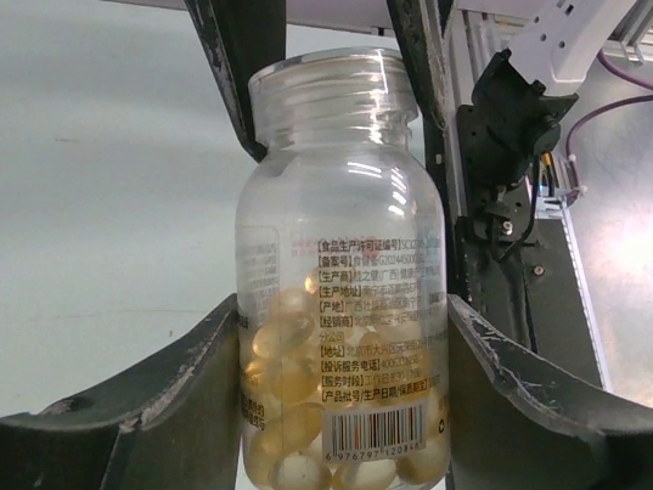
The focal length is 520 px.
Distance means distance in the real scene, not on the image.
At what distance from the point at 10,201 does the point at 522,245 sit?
0.511 metres

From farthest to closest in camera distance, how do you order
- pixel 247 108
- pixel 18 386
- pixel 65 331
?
1. pixel 65 331
2. pixel 18 386
3. pixel 247 108

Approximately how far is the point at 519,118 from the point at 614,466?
1.565 ft

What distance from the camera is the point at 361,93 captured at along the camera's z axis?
113 millimetres

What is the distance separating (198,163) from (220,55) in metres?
0.455

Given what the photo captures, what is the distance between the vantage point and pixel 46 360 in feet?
1.450

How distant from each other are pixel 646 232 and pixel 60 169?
25.10 inches

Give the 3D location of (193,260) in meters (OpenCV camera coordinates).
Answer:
(-0.125, 0.015, 0.504)

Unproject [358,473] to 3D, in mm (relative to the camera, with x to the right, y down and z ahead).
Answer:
(7, 47, 108)

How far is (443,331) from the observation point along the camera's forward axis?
0.394ft

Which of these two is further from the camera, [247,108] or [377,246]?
[247,108]

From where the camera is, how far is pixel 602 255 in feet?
1.796

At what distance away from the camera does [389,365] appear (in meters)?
0.110

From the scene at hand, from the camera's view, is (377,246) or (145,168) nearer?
(377,246)

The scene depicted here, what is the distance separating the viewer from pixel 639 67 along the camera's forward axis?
739 millimetres

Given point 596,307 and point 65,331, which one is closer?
point 65,331

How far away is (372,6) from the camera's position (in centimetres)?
75.1

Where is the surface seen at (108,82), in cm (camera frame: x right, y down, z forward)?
(-25.2, -19.0, 62.0)

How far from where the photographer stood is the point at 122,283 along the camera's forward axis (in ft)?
1.592

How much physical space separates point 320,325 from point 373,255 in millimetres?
18

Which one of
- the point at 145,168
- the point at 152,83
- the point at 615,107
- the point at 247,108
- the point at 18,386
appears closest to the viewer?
the point at 247,108

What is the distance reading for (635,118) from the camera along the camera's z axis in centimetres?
67.6

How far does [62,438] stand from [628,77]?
0.846 meters
